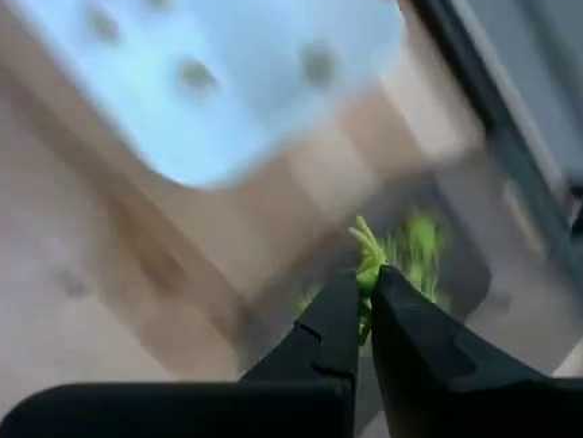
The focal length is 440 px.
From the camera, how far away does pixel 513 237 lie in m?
0.33

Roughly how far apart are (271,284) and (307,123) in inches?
4.05

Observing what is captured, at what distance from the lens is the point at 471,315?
1.050ft

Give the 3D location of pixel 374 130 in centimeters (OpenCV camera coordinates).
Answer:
(5.7, -6.0, 29.6)

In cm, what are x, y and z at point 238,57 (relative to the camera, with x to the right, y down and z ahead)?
(-3.1, -9.5, 26.4)

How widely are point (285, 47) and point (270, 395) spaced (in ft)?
0.86

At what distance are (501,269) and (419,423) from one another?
0.29 metres

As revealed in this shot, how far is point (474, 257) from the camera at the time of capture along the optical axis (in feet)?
1.05

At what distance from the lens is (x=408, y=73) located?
11.89 inches

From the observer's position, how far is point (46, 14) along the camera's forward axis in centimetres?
23.5

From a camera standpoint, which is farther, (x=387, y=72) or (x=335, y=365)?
(x=387, y=72)

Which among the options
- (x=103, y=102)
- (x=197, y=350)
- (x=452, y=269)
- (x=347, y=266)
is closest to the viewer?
(x=103, y=102)

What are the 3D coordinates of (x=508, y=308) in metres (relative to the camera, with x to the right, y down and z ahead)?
(0.170, 0.071, 0.330)

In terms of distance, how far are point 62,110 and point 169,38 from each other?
68 mm

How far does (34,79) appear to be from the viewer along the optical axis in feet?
0.78

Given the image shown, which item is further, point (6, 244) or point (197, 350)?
point (197, 350)

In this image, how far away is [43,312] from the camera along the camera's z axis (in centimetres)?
24.1

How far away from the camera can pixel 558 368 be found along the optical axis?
35.3cm

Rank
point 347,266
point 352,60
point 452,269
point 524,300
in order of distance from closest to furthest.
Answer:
point 352,60, point 347,266, point 452,269, point 524,300

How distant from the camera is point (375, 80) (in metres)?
0.29

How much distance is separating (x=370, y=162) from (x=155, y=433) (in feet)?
0.90

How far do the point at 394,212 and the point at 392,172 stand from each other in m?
0.03

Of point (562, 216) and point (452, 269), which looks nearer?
point (452, 269)
